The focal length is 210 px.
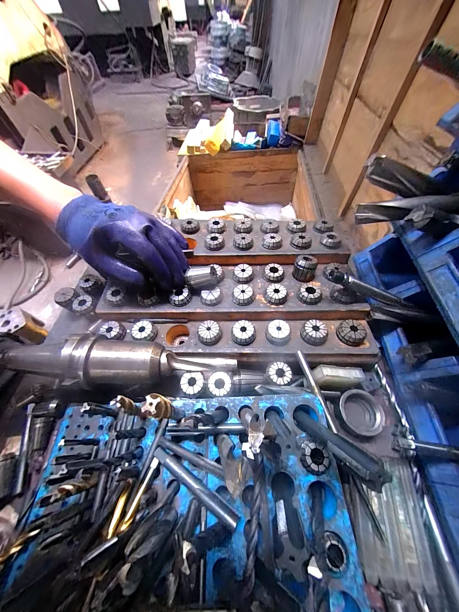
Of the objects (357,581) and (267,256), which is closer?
(357,581)

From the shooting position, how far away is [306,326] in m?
0.263

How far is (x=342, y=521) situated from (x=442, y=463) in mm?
125

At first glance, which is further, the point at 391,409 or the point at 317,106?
the point at 317,106

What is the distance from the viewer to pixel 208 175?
1073 mm

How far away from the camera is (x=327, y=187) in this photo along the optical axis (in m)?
0.714

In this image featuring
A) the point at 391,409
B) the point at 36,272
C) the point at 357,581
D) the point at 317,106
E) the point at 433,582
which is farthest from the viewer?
the point at 36,272

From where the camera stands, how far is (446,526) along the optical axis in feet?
0.631

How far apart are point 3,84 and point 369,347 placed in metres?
2.548

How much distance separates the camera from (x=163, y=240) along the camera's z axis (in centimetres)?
27.0

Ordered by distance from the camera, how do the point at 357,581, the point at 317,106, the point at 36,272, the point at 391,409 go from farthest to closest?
1. the point at 36,272
2. the point at 317,106
3. the point at 391,409
4. the point at 357,581

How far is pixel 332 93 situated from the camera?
29.97 inches

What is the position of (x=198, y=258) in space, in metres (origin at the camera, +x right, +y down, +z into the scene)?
(-0.048, -0.075, 0.322)

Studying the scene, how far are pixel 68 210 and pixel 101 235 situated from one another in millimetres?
50

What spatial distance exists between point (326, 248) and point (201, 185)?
102.7 centimetres

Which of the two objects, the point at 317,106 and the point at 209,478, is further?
the point at 317,106

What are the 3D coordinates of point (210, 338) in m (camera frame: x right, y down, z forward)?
(-0.025, 0.042, 0.266)

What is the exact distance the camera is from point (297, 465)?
0.190 m

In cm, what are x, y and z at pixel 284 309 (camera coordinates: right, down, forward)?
(7.4, 0.5, 27.8)

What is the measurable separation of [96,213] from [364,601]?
416mm

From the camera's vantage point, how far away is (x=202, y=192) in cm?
115.0

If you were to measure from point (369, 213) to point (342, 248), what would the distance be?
69 mm

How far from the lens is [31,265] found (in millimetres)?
1394
